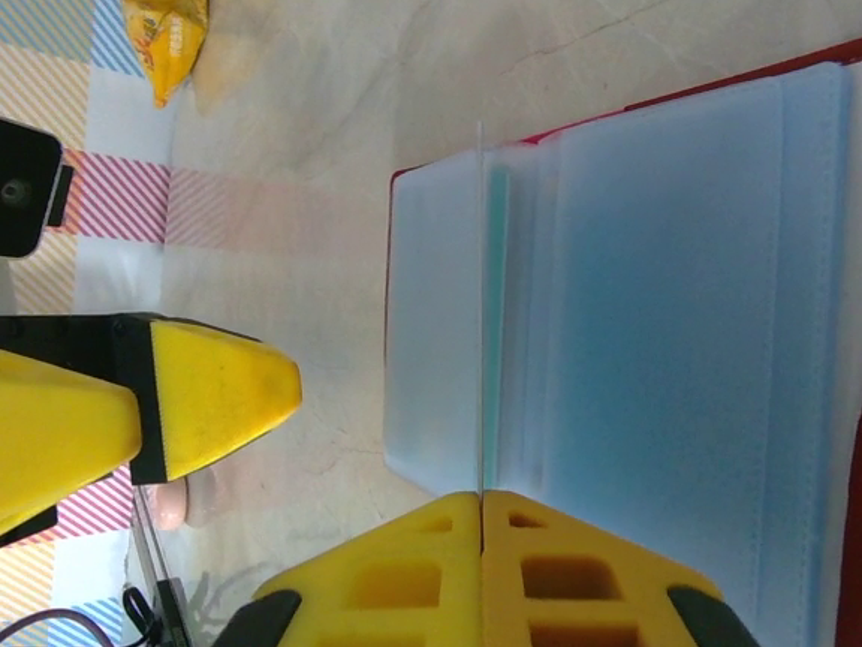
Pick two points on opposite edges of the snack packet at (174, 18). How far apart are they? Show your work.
Actual span ~ 6.6 cm
Opposite edges: (128, 29), (207, 11)
Span in the image = sqrt((207 - 128)**2 + (29 - 11)**2) = 81 px
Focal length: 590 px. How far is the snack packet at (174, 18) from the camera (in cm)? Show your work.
Distance = focal length * actual span / span in the image = 590 * 6.6 / 81 = 48.1 cm
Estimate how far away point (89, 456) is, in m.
0.121
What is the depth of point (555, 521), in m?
0.079
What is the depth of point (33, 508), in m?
0.116
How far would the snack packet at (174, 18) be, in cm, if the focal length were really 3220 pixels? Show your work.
Distance = focal length * actual span / span in the image = 3220 * 6.6 / 81 = 262.4 cm
